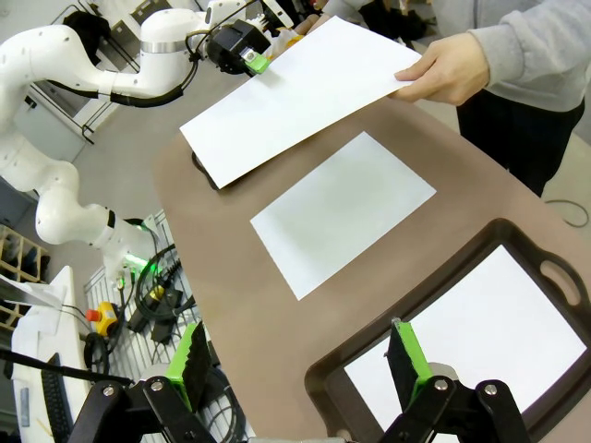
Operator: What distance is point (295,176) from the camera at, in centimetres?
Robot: It's 67.0 cm away.
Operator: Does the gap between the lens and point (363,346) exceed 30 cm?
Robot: yes
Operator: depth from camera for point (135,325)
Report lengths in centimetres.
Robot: Maybe 82.9 cm.
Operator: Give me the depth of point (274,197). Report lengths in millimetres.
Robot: I'd say 667 mm.
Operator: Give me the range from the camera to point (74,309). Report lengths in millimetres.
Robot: Looks like 978 mm.
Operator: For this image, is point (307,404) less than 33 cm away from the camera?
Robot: no
